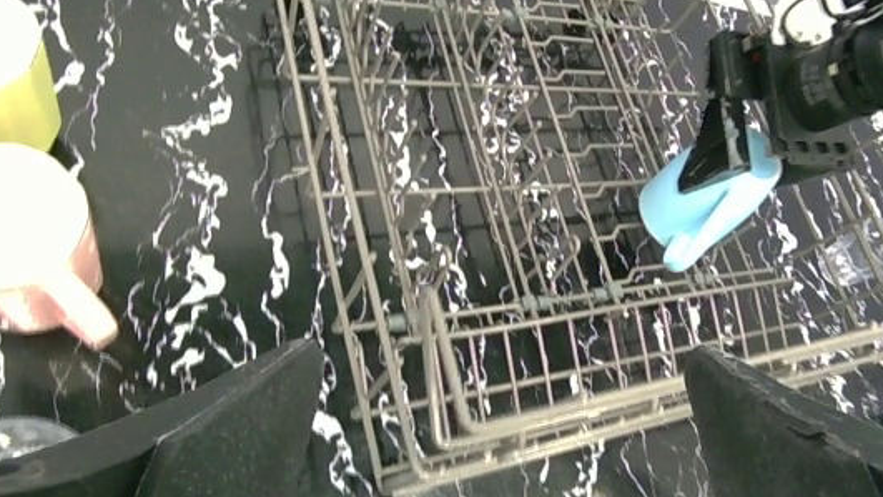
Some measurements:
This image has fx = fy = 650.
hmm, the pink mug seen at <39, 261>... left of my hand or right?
left

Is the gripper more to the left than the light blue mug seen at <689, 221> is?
yes

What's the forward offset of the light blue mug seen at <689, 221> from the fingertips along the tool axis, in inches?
12.0 in

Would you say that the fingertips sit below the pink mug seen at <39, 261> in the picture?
yes

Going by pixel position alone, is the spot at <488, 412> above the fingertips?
no

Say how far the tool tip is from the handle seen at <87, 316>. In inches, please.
11.9 in

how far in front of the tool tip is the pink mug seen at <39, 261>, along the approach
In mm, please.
141 mm

